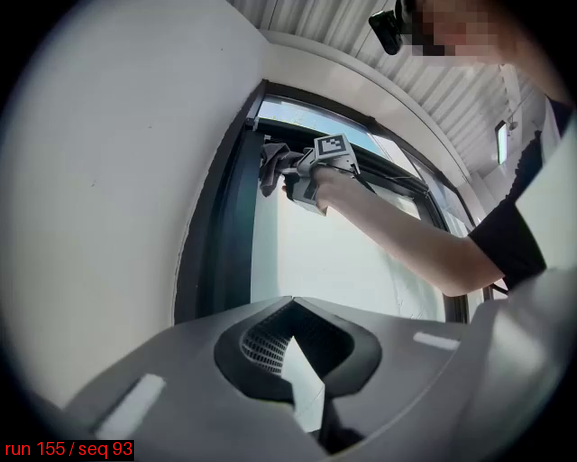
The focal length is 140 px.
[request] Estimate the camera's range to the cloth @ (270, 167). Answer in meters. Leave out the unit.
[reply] 0.291
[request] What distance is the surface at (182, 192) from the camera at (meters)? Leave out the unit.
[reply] 0.149
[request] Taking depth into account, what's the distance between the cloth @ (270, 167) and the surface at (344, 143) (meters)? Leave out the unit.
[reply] 0.163
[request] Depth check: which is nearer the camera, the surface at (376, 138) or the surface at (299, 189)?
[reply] surface at (299, 189)
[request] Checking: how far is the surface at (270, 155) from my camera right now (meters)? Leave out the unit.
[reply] 0.288
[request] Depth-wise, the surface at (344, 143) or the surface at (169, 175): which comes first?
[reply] surface at (169, 175)
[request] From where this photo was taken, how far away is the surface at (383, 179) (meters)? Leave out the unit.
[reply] 0.465
